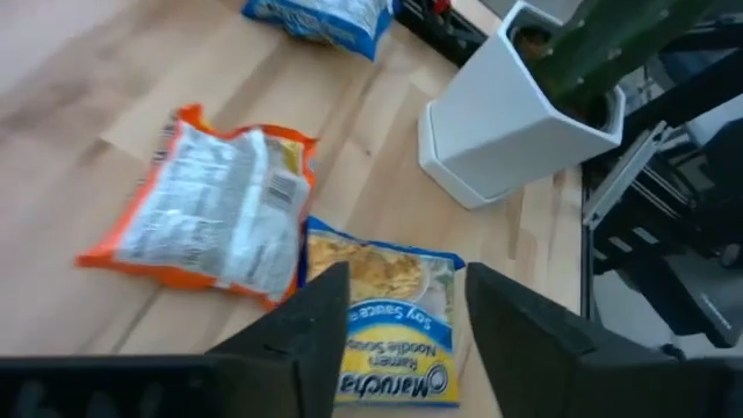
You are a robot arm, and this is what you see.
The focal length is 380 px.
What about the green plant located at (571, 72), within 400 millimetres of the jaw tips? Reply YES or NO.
YES.
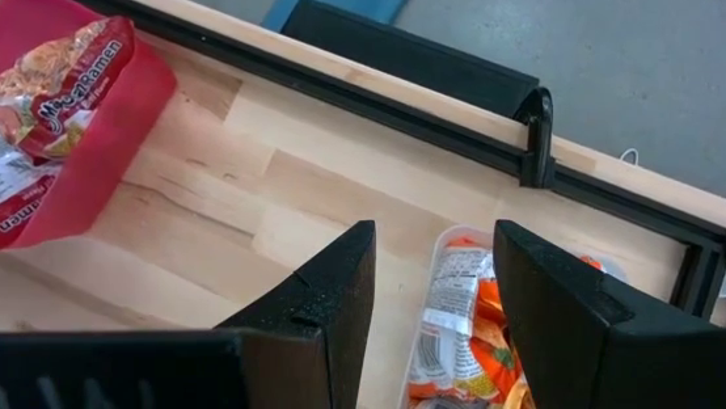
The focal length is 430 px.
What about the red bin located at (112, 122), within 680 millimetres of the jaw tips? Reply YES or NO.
YES.
